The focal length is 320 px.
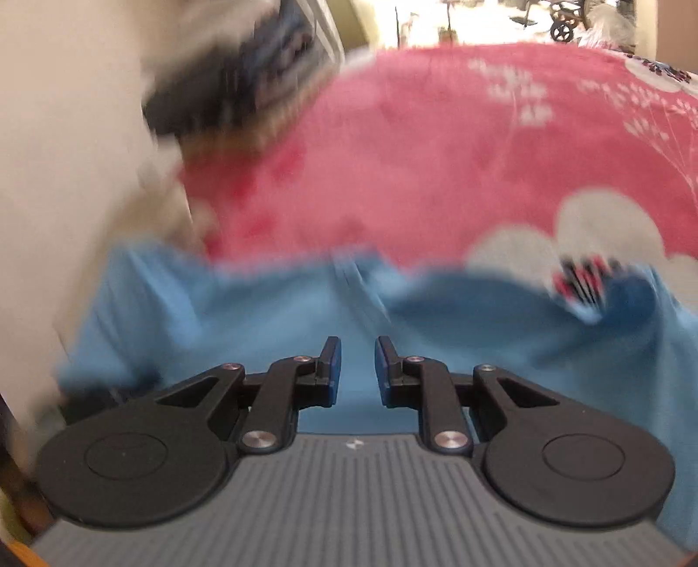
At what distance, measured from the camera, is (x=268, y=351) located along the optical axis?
0.220 metres

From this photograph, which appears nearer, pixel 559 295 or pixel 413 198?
pixel 559 295

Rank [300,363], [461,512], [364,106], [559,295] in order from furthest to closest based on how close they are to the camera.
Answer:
[364,106], [559,295], [300,363], [461,512]

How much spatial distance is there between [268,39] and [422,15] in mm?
2069

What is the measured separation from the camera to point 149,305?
0.245 m

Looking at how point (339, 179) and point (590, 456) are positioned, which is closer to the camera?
point (590, 456)

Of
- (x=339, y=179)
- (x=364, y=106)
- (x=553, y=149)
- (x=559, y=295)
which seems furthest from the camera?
(x=364, y=106)

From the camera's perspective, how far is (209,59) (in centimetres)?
30.3

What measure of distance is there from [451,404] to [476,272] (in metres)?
0.143

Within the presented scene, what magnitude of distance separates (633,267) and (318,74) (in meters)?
0.468

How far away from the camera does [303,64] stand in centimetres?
39.6

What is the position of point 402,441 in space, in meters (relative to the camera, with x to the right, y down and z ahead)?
(0.009, 0.034, 0.059)

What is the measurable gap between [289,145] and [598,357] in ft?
1.277

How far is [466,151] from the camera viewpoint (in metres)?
0.269

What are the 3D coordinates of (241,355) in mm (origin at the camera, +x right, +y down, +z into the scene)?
(-86, 61, 226)

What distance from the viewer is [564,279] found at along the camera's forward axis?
178 millimetres

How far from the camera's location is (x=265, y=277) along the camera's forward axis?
0.860ft

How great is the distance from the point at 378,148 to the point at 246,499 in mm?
320

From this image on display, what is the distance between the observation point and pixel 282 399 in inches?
2.81

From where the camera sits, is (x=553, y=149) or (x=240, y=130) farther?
(x=240, y=130)

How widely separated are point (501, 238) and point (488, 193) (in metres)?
0.047

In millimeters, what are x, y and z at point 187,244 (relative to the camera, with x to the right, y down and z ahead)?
(-163, -29, 282)

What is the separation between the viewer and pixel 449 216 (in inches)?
9.31
